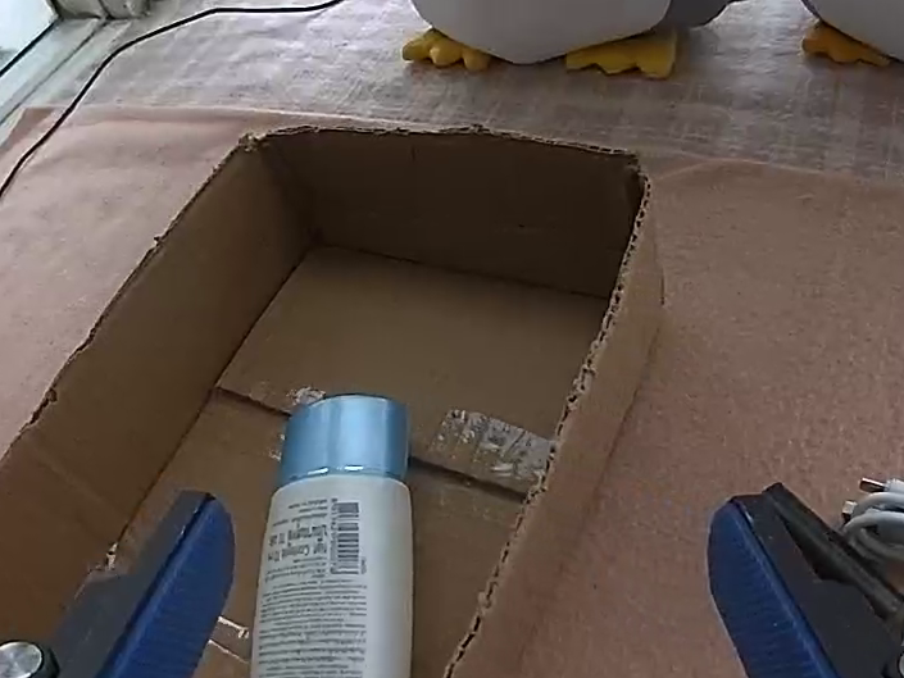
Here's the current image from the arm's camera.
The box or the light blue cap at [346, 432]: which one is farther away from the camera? box
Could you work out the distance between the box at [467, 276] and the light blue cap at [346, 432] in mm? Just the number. 88
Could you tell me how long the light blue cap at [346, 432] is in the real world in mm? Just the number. 40
